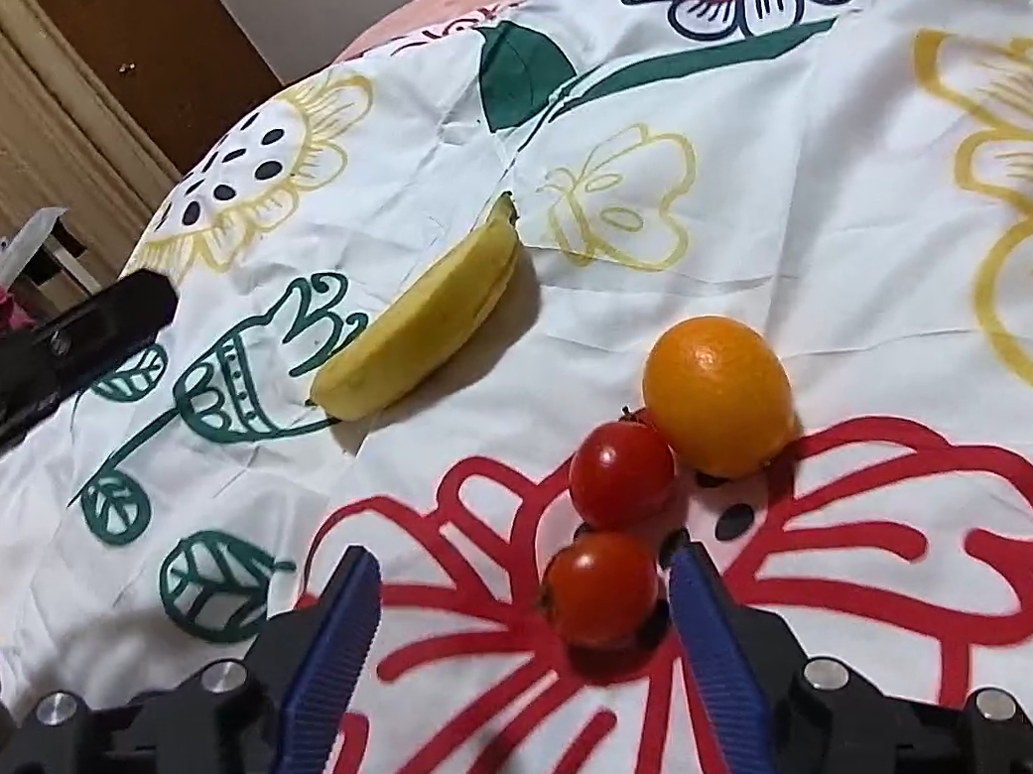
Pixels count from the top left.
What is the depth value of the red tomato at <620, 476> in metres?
~0.154 metres.
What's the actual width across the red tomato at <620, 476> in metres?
~0.029 metres.
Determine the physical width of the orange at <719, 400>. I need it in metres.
~0.035 metres.
